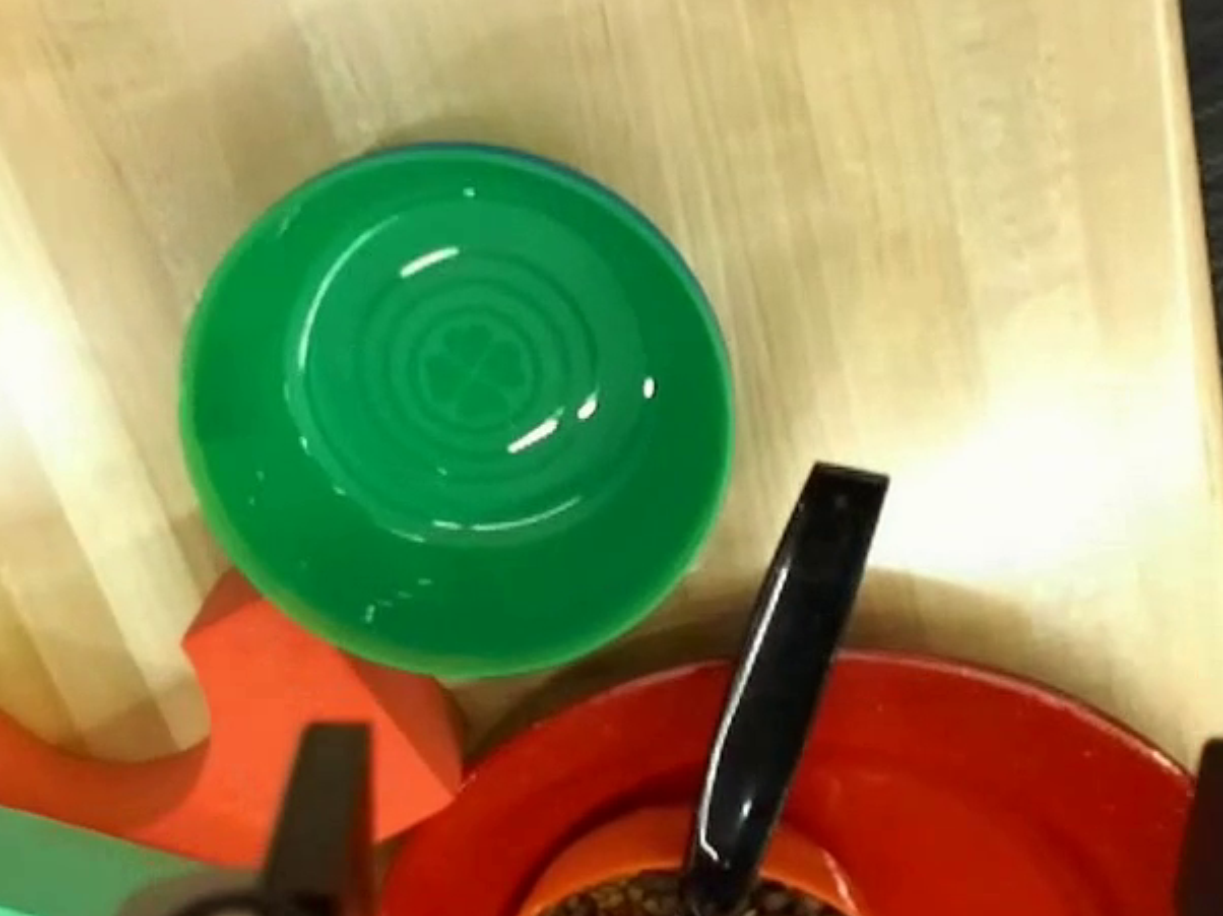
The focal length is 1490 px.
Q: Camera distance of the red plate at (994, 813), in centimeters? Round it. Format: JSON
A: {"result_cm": 40}
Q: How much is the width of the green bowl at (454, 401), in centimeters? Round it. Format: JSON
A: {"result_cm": 12}
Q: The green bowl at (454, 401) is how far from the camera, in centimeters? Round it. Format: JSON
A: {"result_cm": 36}
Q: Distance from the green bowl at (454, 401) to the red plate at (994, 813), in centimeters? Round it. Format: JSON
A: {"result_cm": 18}
